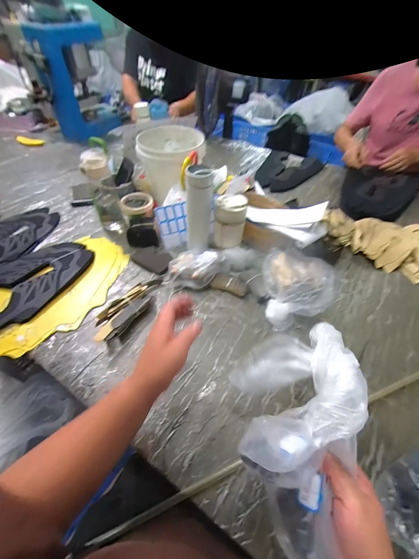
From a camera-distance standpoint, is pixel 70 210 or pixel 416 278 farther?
pixel 70 210

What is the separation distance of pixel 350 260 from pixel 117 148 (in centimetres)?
100.1

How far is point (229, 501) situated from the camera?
342mm

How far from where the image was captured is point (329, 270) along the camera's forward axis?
0.592 metres

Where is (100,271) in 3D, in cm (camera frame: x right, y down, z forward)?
(-27.9, -1.9, 61.4)

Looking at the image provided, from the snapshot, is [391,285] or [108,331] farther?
[391,285]

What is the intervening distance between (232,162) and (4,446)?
3.886 ft

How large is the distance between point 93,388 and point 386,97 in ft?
4.330

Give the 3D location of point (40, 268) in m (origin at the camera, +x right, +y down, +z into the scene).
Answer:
(-0.426, -0.029, 0.603)

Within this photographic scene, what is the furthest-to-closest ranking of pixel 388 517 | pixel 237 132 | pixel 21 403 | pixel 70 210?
pixel 237 132 > pixel 70 210 > pixel 21 403 > pixel 388 517

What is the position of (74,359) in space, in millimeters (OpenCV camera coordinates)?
(-264, 157, 468)

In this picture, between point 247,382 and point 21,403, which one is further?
point 21,403

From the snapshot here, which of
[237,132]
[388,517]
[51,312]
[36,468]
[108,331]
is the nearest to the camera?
[36,468]

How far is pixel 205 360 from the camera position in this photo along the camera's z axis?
0.483 meters

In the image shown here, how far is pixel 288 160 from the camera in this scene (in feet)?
3.498

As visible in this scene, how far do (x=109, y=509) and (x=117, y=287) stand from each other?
413mm

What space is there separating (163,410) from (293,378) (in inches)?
9.01

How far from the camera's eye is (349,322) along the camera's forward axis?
54.1 cm

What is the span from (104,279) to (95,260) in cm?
7.5

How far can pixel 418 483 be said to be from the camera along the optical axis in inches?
11.86

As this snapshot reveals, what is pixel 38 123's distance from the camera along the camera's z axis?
1141mm

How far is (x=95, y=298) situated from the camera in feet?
1.868

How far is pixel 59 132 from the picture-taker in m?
1.177
